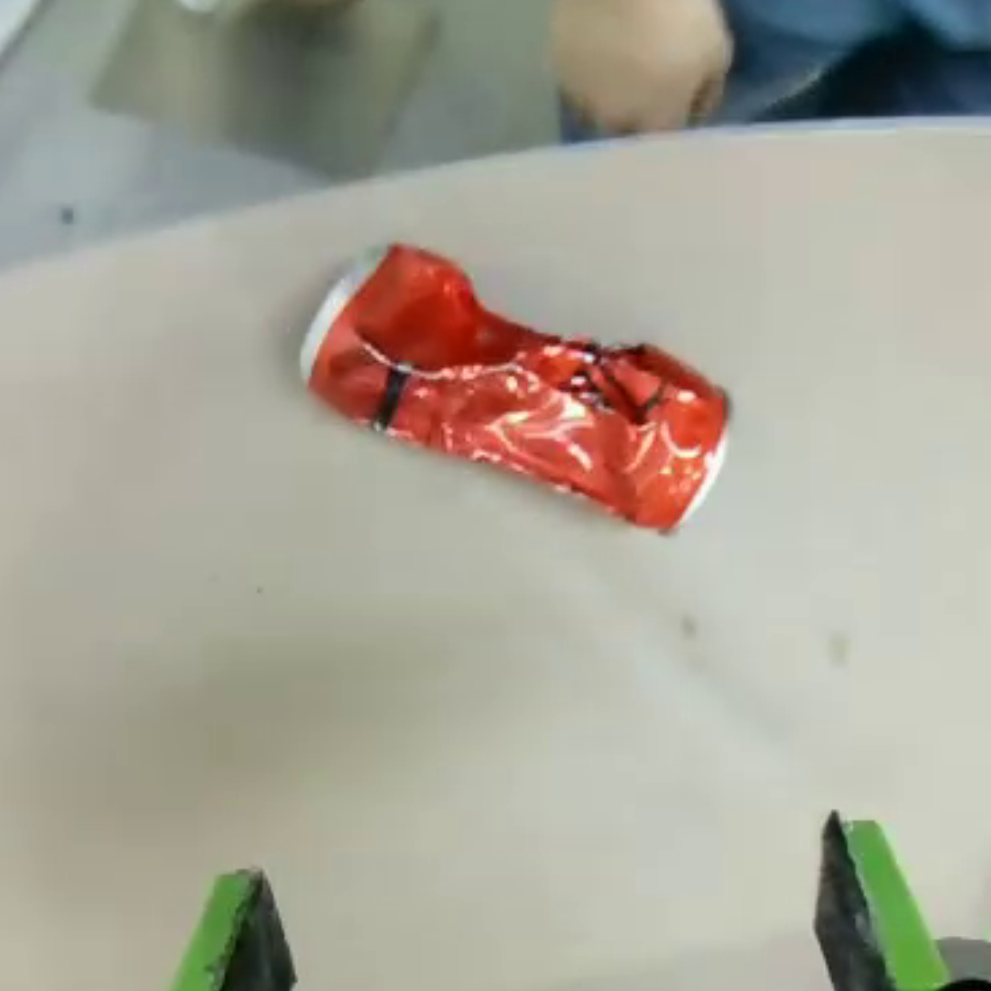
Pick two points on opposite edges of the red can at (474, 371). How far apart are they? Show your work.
Actual span ≈ 12.7 cm
Edges: (323, 307), (716, 474)
Apparent span = √((716 - 323)² + (474 - 307)²) = 427 px
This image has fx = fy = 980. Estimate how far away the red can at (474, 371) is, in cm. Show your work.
Distance = focal length · actual span / apparent span = 980 · 12.7 / 427 = 29.1 cm
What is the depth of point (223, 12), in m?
1.088
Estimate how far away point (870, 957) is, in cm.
10.1
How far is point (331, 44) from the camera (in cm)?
109.3
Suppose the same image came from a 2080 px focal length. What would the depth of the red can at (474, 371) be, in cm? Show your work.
Distance = focal length · actual span / apparent span = 2080 · 12.7 / 427 = 61.9 cm
